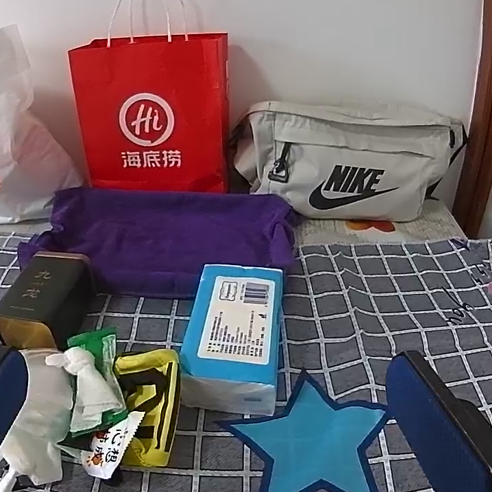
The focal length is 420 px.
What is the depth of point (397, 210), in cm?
63.6
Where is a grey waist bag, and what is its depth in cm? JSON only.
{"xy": [329, 161], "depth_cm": 61.2}
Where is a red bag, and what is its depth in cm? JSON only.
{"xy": [151, 96], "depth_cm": 59.9}
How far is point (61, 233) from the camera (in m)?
0.58
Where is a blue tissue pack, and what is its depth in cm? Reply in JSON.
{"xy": [234, 327], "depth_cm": 39.3}
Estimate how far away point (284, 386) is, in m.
0.40
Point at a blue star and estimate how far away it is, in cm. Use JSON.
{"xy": [307, 445], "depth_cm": 33.3}
